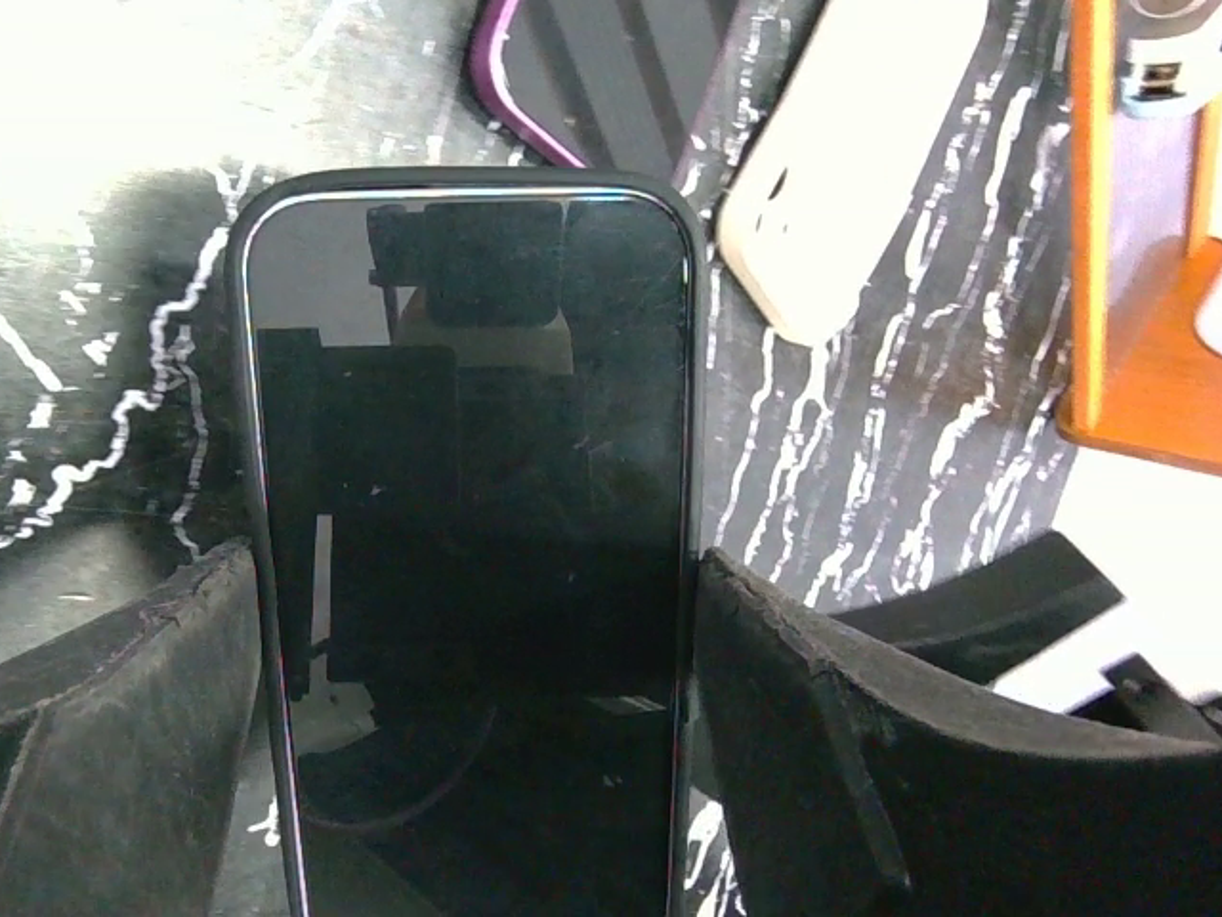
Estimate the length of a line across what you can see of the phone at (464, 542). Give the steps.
True span: about 7.5 cm
Edge pixels: (254, 542), (695, 542)
Apparent span = 695 - 254 = 441 px
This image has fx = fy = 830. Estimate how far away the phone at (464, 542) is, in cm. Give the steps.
Distance = focal length * true span / apparent span = 830 * 7.5 / 441 = 14.1 cm
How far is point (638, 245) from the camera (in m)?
0.128
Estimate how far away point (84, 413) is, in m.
0.151
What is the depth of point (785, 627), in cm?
10.3
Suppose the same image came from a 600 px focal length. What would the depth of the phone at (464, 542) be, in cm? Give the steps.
Distance = focal length * true span / apparent span = 600 * 7.5 / 441 = 10.2 cm
